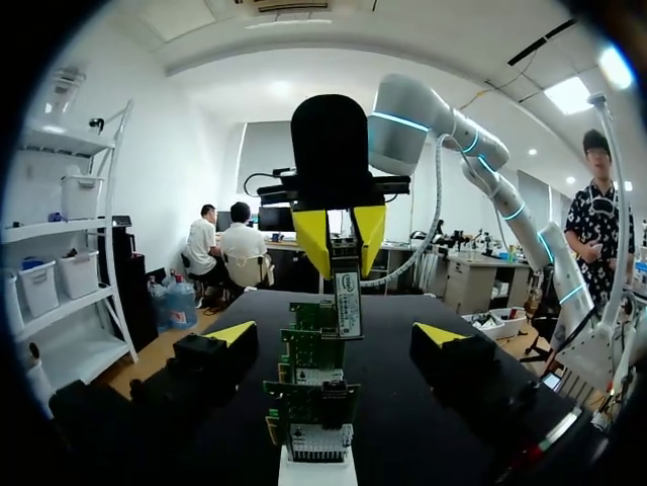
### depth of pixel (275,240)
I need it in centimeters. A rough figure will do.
approximately 264 centimeters

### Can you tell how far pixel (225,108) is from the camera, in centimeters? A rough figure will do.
approximately 232 centimeters

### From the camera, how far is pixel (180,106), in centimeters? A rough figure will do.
approximately 166 centimeters

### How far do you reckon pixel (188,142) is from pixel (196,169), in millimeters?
approximately 421 millimeters

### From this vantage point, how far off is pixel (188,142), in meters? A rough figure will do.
approximately 2.03 meters

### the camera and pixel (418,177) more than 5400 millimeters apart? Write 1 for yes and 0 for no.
0

